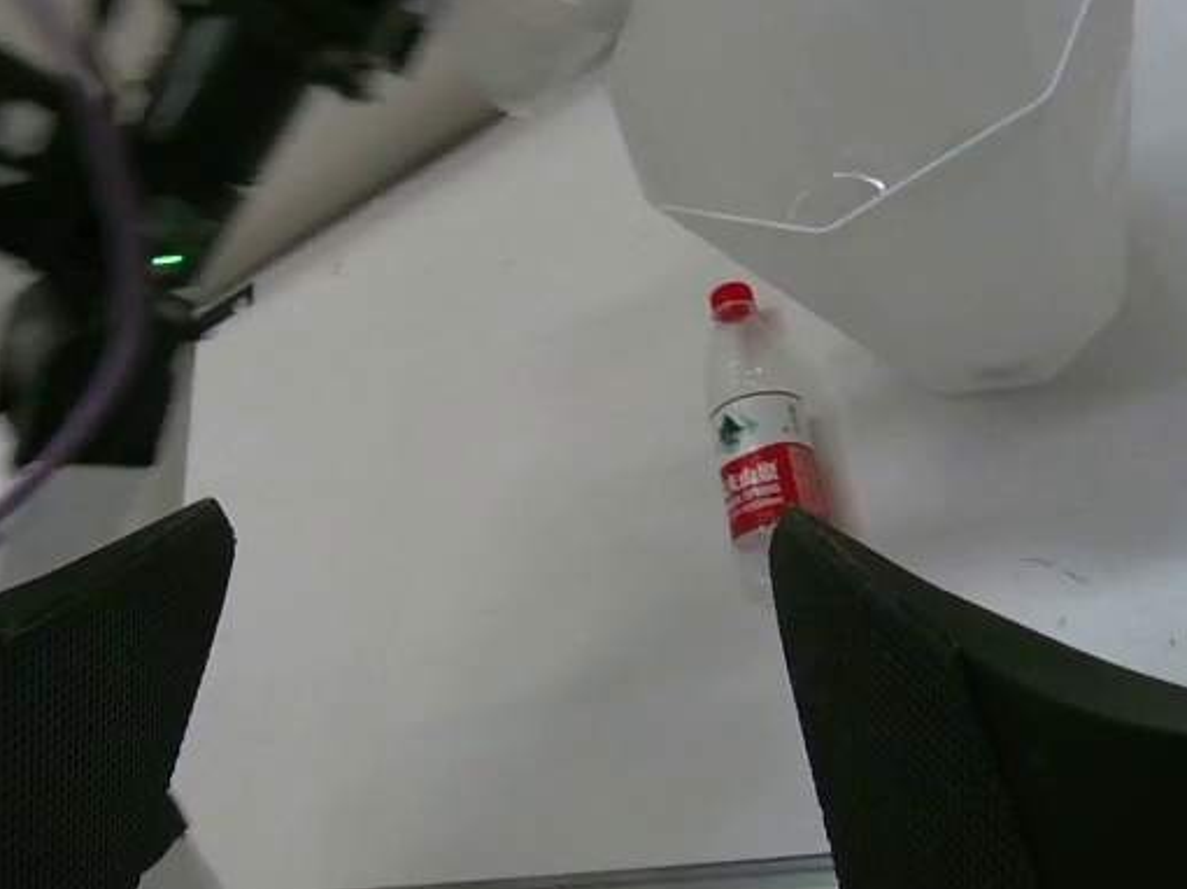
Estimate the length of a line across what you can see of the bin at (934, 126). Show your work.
Real size ≈ 21.3 cm
Edges: (617, 119), (1127, 119)
Apparent size = 1127 − 617 = 510 px
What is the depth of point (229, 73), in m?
0.35
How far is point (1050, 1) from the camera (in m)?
0.43
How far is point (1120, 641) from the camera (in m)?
0.49
